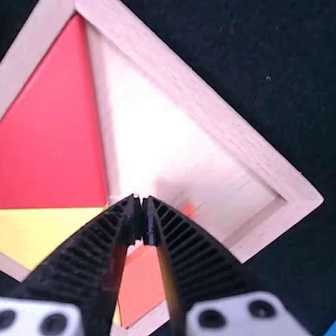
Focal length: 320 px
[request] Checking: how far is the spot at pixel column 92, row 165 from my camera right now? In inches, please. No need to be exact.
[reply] 5 in.
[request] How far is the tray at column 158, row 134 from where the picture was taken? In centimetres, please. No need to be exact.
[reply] 12 cm.
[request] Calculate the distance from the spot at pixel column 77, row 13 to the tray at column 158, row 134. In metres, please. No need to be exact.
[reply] 0.05 m.
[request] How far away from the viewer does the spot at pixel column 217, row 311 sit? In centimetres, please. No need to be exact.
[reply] 8 cm.
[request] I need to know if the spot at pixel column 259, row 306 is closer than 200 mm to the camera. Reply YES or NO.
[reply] YES.
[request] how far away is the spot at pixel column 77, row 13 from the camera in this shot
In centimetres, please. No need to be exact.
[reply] 10 cm.
